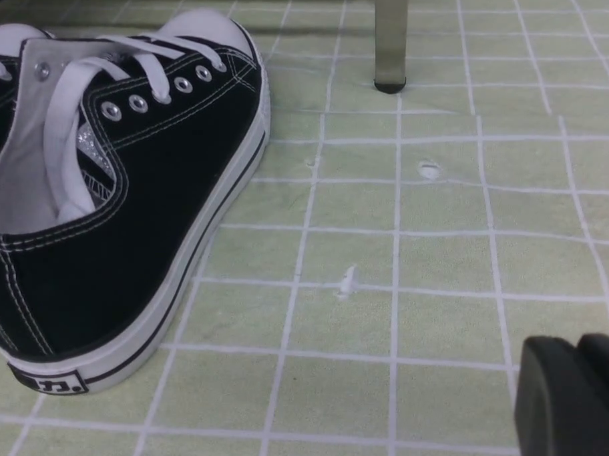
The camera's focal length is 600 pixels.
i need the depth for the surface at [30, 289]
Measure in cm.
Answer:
22.0 centimeters
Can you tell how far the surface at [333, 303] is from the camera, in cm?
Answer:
28.8 centimeters
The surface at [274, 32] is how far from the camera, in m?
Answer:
0.503 meters
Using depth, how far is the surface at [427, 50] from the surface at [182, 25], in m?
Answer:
0.189 meters
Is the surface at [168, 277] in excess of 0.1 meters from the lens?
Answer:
yep
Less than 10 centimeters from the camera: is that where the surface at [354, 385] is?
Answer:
nope
